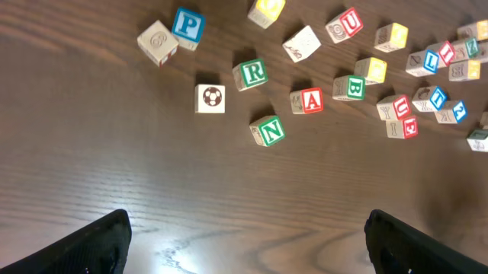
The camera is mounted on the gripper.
(1) gripper axis vs the cube at <267, 128>: inside 1 in? True or false?
Solution: false
(2) How far to the left or right of where the gripper is pointing is the soccer-ball block at <209, 92>?
Solution: 1.6 in left
(3) How far should I advance the hand so its fingertips are level with the soccer-ball block at <209, 92>?
Solution: approx. 7.7 in
(4) Robot self-check: advance 5 in in gripper direction; still short of the cube at <267, 128>? True or false?
Solution: true
